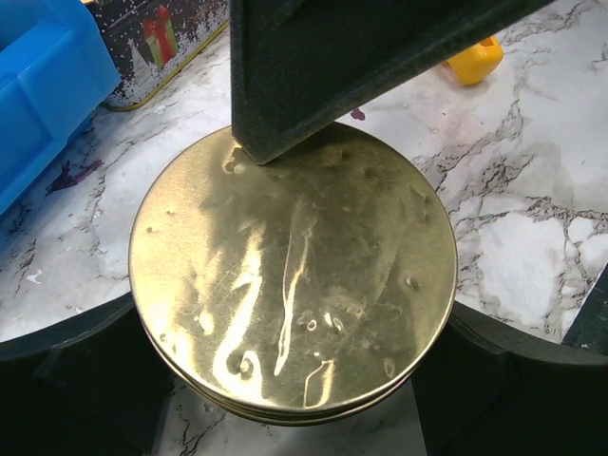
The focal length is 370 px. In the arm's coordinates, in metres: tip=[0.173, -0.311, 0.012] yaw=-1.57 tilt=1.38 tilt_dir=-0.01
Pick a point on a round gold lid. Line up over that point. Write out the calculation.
Round gold lid: at (294, 277)
Going straight down, the gripper lands at: (290, 279)
Gap right in the image: about 0.000 m
Gap up in the image: about -0.022 m
Image right, in the arm's axes = (cos(yaw), sin(yaw)) = (cos(-1.57), sin(-1.57)) = (0.001, -1.000)
Image up, in the arm's axes = (-sin(yaw), cos(yaw)) = (1.000, 0.001)
Move = gap right * image right + gap up * image up = 0.000 * (0.001, -1.000) + (-0.022) * (1.000, 0.001) = (-0.022, 0.000) m
New position = tip + move = (0.173, -0.311) + (-0.022, 0.000) = (0.151, -0.311) m
Distance to move = sqrt((-0.022)^2 + 0.000^2) = 0.022 m
Lined up before moving (within 0.02 m)? 0.022 >= 0.02, so no
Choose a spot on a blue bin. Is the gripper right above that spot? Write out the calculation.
Blue bin: at (58, 71)
Going straight down, the gripper lands at: (290, 279)
Gap right in the image: about -0.091 m
Gap up in the image: about 0.066 m
Image right, in the arm's axes = (cos(yaw), sin(yaw)) = (cos(-1.57), sin(-1.57)) = (0.001, -1.000)
Image up, in the arm's axes = (-sin(yaw), cos(yaw)) = (1.000, 0.001)
Move = gap right * image right + gap up * image up = -0.091 * (0.001, -1.000) + 0.066 * (1.000, 0.001) = (0.066, 0.091) m
New position = tip + move = (0.173, -0.311) + (0.066, 0.091) = (0.239, -0.220) m
Distance to move = sqrt(0.066^2 + 0.091^2) = 0.112 m
Lined up (within 0.02 m)? 0.112 >= 0.02, so no
